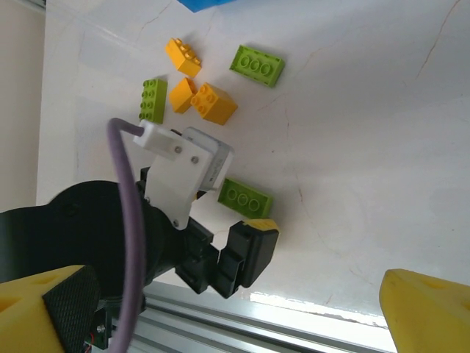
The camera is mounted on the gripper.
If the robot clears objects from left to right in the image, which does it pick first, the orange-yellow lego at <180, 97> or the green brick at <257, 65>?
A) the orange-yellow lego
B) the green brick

A) the orange-yellow lego

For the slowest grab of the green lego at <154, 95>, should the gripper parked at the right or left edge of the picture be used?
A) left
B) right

B) right

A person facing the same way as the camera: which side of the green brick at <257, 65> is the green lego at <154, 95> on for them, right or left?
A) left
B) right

A) left

